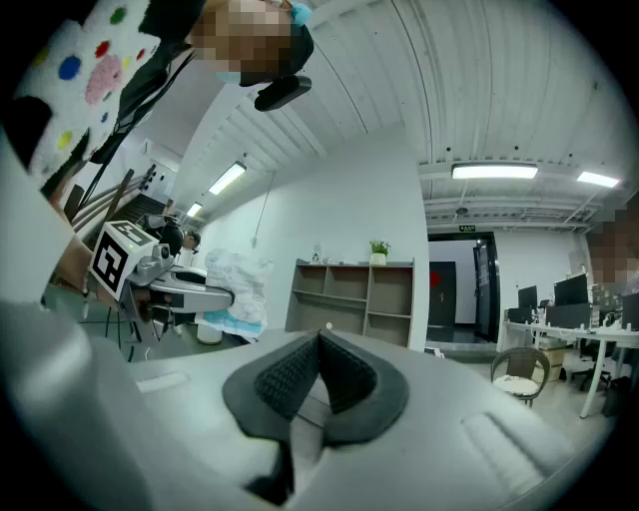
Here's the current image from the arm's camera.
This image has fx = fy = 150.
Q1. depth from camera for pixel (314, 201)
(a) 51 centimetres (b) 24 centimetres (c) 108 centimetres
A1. c

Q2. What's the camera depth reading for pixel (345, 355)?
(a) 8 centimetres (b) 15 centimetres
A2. a

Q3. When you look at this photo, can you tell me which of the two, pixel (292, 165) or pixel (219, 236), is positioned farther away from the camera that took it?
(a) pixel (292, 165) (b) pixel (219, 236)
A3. b

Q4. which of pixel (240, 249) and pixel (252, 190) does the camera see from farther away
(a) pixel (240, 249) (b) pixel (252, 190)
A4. b

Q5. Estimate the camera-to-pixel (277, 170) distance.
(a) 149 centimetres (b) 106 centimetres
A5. a

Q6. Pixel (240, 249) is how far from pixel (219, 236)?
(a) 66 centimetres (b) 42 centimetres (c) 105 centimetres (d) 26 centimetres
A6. a

